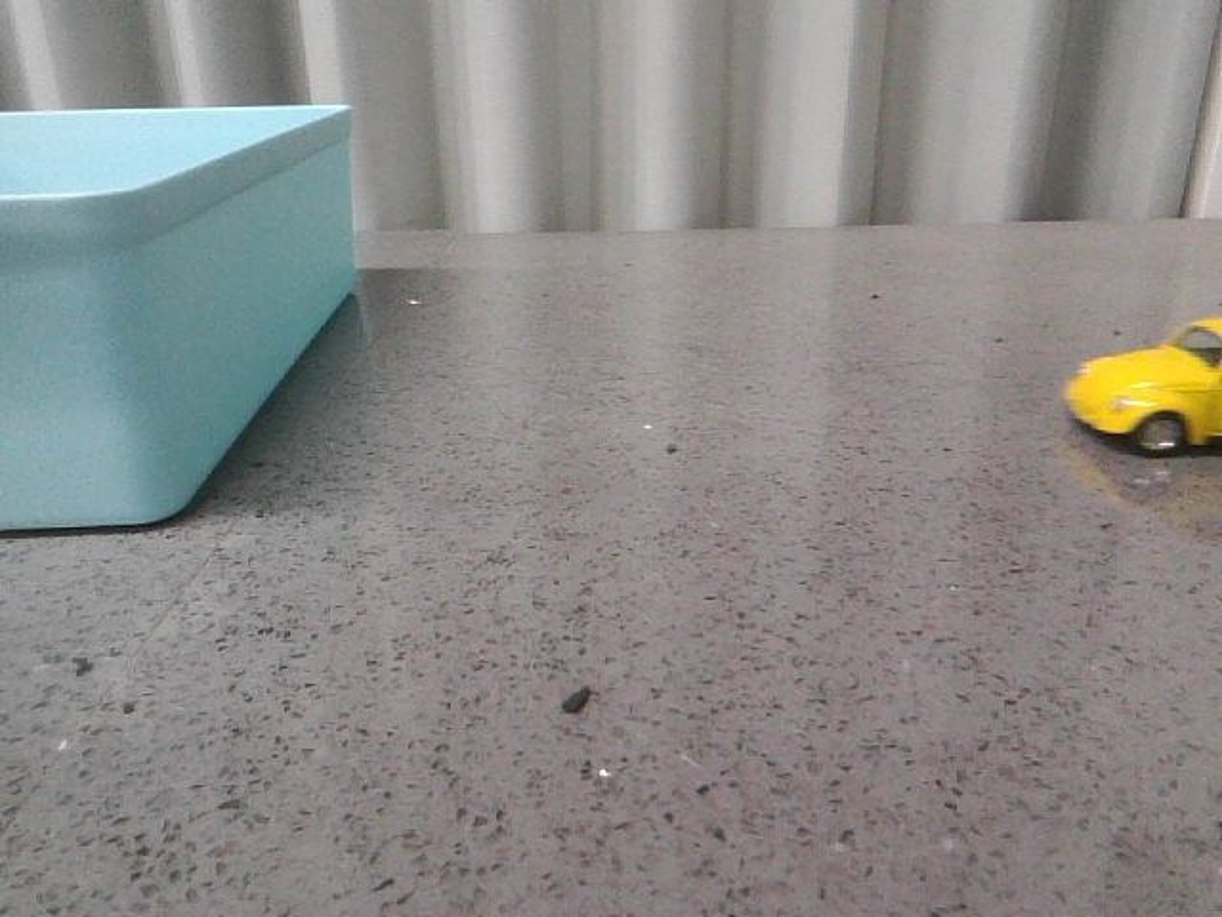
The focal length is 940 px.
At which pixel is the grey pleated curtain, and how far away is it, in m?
(468, 113), 0.717 m
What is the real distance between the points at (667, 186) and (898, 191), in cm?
21.0
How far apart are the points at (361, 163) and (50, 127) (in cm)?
23.3
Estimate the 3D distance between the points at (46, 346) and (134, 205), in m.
0.047
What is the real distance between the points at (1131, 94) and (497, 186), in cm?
48.0
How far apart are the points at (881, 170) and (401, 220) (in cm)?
39.8
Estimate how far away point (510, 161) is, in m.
0.708
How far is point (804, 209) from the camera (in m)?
0.720
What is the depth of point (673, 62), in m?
0.680
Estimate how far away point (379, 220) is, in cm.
73.8
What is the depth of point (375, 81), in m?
0.710
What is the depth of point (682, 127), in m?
0.700
